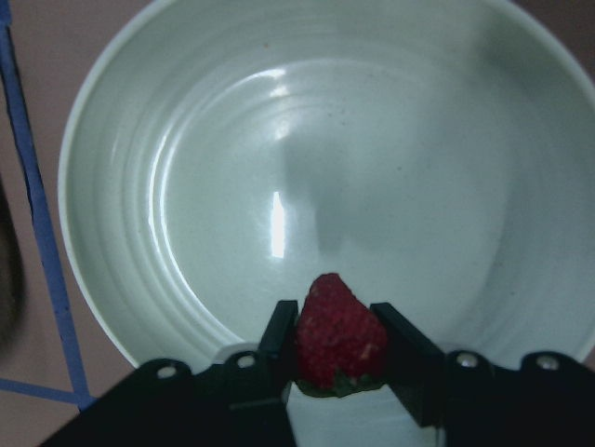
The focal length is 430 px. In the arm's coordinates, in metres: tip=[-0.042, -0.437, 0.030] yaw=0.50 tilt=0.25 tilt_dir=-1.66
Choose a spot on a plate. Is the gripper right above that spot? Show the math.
Plate: pixel (258, 146)
Going straight down, the gripper lands at: (336, 327)
Error right in the picture ≈ -0.033 m
Error up in the picture ≈ 0.059 m
Picture right, in the arm's axes = (cos(yaw), sin(yaw)) = (cos(0.50), sin(0.50)) = (0.878, 0.479)
Picture up, in the arm's axes = (-sin(yaw), cos(yaw)) = (-0.479, 0.878)
Move = error right · picture right + error up · picture up = -0.033 · (0.878, 0.479) + 0.059 · (-0.479, 0.878) = (-0.057, 0.036) m
New position = tip + move = (-0.042, -0.437) + (-0.057, 0.036) = (-0.099, -0.401) m
Length of the move = √((-0.057)² + 0.036²) = 0.067 m
Lined up (within 0.02 m)? 0.067 ≥ 0.02, so no
